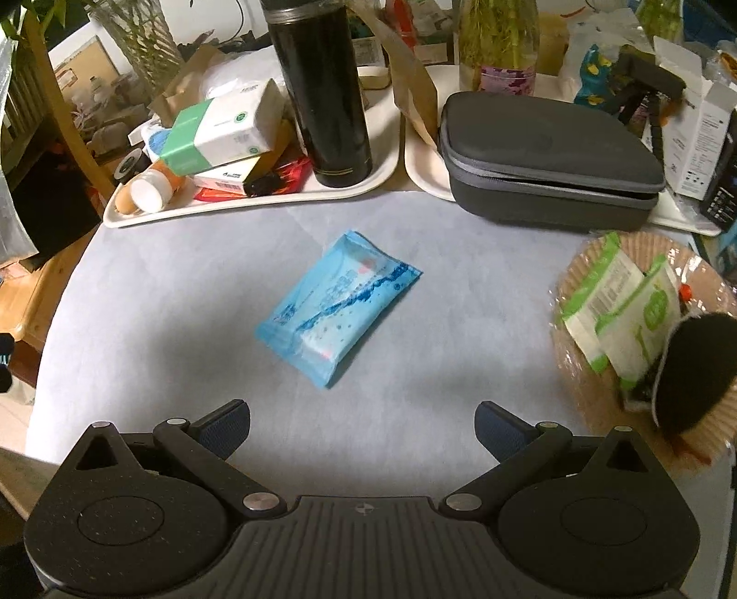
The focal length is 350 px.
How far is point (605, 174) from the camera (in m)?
0.205
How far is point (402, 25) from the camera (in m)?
0.487
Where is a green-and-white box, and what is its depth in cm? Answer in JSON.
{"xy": [217, 127], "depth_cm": 29.3}
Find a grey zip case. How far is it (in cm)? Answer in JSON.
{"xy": [548, 157], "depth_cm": 22.2}
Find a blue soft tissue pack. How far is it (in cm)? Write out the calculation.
Pixel: (339, 307)
Opposite edges: (288, 362), (382, 251)
Size in the image = √((382 − 288)² + (362 − 251)²) = 145 px
Real size ≈ 12.3 cm
Distance from the camera = focal length × real size / size in the image = 350 × 12.3 / 145 = 29.7 cm
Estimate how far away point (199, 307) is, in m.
0.305
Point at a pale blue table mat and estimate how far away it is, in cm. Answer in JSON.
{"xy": [184, 295], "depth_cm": 31.4}
